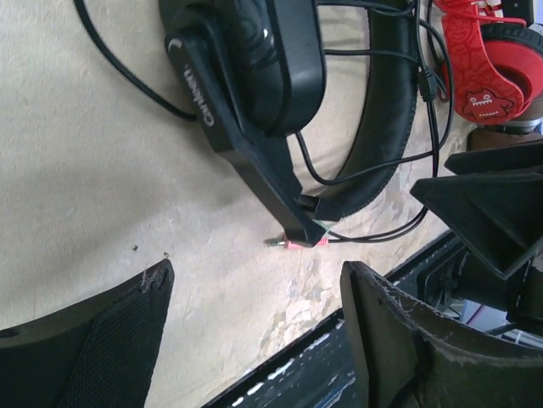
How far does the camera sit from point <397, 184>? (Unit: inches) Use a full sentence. Point <397, 184> sits 13.2 inches from the camera.
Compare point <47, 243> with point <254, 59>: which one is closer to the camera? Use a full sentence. Comparing point <47, 243> with point <254, 59>, the nearer to the camera is point <254, 59>.
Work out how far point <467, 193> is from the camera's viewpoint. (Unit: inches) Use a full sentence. The distance between the camera and point <467, 193> comes out to 8.8 inches.
